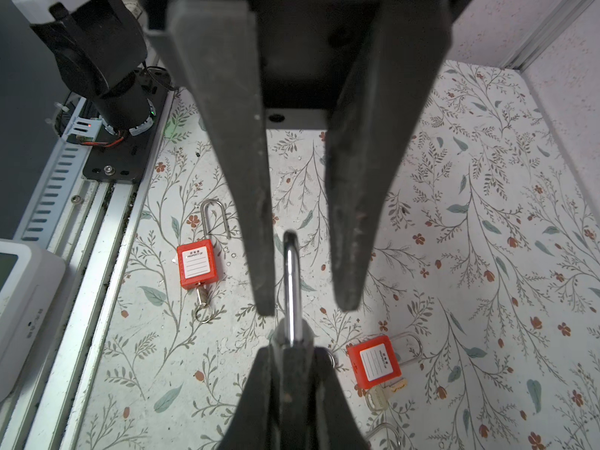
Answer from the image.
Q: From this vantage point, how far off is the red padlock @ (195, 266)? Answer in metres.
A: 0.285
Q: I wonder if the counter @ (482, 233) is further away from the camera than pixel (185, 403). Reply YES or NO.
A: YES.
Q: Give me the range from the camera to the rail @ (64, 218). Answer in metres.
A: 0.299
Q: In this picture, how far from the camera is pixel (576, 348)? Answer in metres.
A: 0.341
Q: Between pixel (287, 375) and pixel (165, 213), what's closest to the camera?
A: pixel (287, 375)
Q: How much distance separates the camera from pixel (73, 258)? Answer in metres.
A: 0.286
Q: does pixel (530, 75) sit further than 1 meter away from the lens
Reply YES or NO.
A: NO.
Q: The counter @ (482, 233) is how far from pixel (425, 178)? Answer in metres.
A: 0.111
